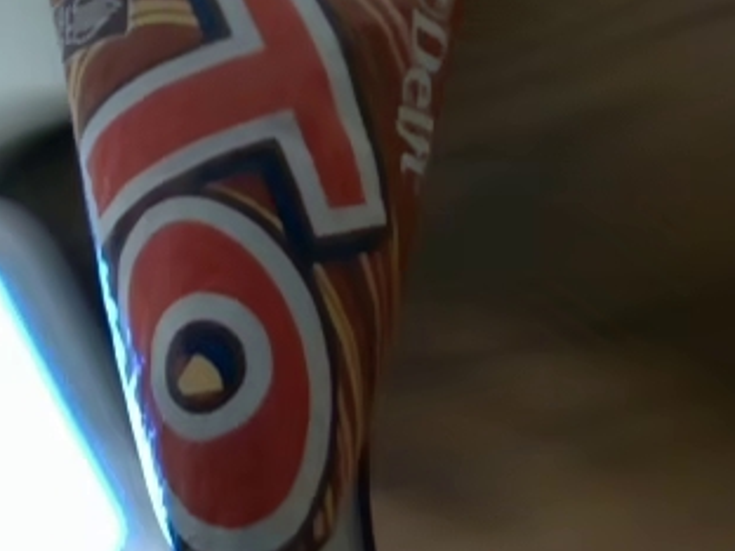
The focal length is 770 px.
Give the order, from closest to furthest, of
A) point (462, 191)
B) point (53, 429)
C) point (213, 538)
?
point (213, 538)
point (53, 429)
point (462, 191)

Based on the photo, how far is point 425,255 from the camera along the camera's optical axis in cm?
22.1

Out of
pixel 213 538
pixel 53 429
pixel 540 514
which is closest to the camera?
pixel 213 538

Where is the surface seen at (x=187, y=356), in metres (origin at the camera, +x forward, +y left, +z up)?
(0.063, 0.015, -0.007)

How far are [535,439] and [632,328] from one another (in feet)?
0.123

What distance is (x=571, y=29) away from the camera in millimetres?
231

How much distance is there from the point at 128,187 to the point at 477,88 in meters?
0.177

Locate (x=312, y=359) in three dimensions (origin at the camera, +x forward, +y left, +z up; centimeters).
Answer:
(6.5, 0.5, -0.7)

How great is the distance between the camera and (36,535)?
0.457ft

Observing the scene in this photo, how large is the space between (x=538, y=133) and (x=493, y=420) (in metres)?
0.080

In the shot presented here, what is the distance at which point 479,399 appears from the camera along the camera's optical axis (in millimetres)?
210

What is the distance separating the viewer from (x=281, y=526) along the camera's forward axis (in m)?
0.062

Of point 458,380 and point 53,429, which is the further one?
point 458,380

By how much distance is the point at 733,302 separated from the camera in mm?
208

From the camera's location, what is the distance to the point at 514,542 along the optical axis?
7.87 inches

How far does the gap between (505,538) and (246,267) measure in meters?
0.158

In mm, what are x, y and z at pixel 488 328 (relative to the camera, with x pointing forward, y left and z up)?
(214, -31, -14)

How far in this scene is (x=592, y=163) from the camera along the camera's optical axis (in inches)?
8.70

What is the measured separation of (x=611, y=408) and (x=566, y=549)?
0.037 meters

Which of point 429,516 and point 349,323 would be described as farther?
point 429,516

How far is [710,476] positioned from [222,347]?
171 millimetres

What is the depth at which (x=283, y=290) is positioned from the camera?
6.5cm

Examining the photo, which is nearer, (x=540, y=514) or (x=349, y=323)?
(x=349, y=323)
